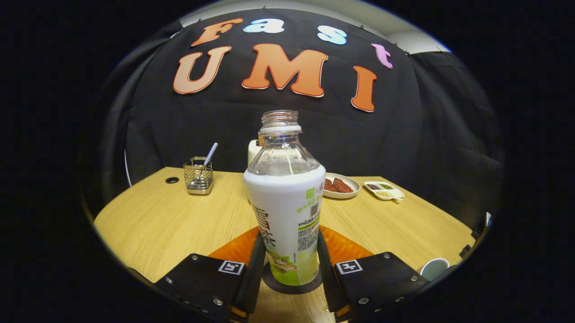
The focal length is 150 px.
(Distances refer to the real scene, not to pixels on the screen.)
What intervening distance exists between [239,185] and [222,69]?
1.776ft

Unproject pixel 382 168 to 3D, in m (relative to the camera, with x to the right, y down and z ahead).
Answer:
(0.521, 0.008, 0.735)

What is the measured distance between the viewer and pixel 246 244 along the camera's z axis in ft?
0.335

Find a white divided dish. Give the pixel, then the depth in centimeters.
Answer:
[383, 189], 44.1 centimeters

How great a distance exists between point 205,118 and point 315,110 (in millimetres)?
448

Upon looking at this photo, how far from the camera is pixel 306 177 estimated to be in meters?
0.084

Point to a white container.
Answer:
(253,151)

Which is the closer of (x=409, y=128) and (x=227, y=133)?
(x=227, y=133)

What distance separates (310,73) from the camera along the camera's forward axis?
49.1cm

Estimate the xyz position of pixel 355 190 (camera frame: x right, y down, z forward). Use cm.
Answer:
(20.5, 8.7, 44.3)

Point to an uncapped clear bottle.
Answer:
(287, 202)

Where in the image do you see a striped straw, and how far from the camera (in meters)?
(210,154), 0.379 meters

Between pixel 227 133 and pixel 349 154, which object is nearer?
pixel 227 133

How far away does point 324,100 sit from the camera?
0.546m

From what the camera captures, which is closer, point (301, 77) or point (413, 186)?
point (301, 77)

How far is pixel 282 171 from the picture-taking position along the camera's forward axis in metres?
0.084

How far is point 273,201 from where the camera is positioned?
84mm

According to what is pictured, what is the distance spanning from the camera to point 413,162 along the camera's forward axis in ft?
2.646

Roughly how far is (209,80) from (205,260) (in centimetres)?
66.6

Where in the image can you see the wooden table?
[157,224]

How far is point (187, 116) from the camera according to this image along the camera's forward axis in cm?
46.4

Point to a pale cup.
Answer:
[434,268]

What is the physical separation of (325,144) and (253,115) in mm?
326
